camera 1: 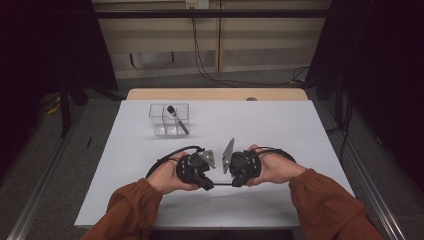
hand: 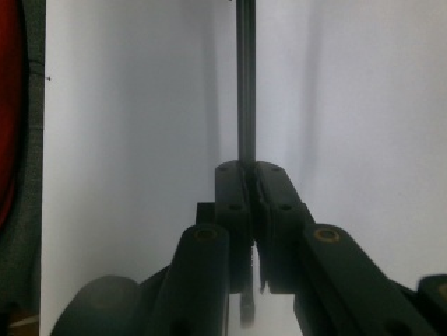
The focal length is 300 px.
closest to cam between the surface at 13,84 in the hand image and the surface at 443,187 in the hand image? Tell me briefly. The surface at 443,187 in the hand image, I think.
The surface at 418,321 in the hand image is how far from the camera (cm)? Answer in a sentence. Its depth is about 4.6 centimeters.
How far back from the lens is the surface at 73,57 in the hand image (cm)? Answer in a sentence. I'd estimate 14.9 centimeters.
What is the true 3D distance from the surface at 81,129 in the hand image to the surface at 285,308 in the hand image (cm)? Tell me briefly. Around 13.8 centimeters.
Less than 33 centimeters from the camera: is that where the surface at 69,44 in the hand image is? Yes.
